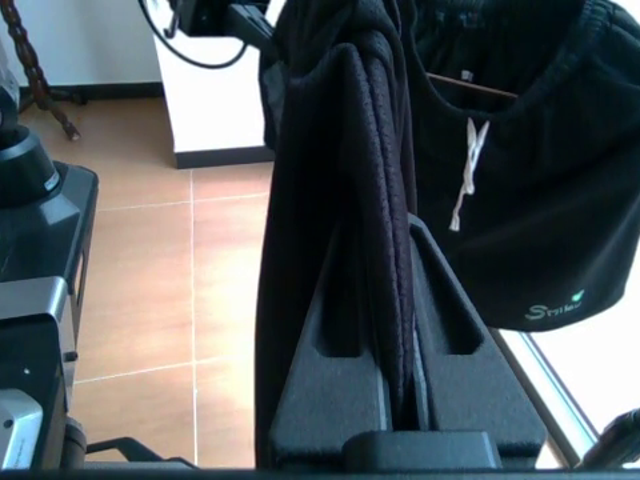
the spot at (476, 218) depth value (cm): 57.3
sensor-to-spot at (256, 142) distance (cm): 193.6
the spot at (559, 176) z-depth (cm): 51.0
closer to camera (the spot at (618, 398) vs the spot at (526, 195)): spot at (526, 195)
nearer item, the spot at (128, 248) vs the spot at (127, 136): spot at (128, 248)
